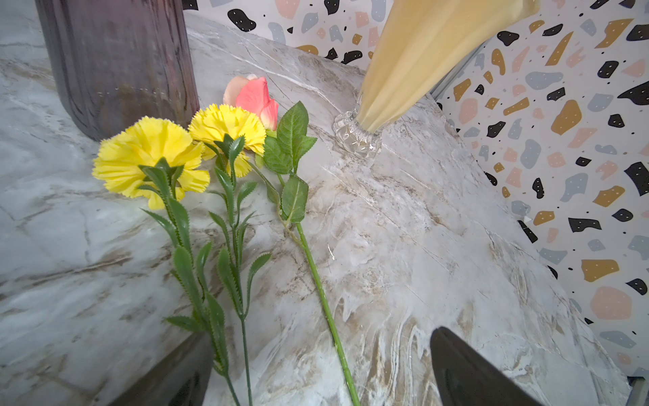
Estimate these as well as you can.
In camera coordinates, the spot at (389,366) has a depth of twenty-two centimetres.
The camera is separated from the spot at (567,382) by thirty-two centimetres.
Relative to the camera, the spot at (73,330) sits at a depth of fifteen centimetres.
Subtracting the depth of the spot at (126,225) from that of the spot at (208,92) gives ten centimetres.
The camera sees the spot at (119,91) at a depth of seventeen centimetres.
